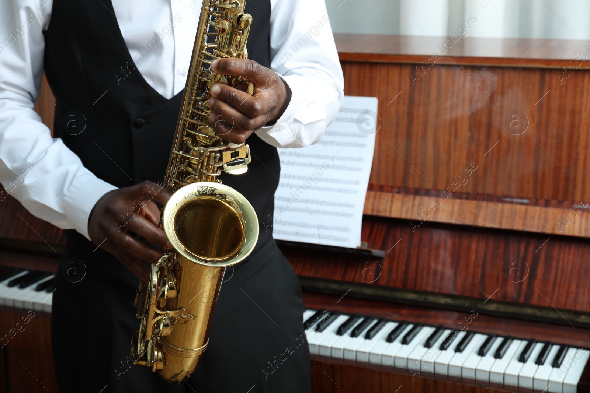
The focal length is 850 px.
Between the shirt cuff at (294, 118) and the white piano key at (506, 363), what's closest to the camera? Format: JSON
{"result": "shirt cuff"}
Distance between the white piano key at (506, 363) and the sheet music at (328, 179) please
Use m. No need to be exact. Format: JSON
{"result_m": 0.4}
